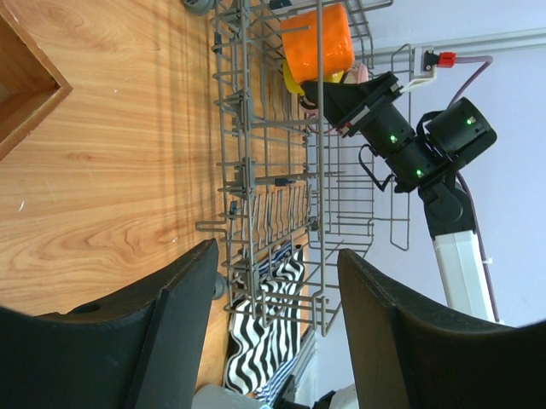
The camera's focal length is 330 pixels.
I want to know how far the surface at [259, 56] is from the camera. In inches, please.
Somewhere near 21.6 in.
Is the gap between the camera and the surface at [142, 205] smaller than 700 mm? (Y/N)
Y
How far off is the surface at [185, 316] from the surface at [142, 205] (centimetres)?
My estimate is 25.2 cm.
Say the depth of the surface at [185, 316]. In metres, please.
Depth: 0.098 m.
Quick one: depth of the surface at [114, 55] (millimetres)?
That's 287 mm.
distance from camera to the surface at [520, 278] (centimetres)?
Somewhere near 76.3 cm.
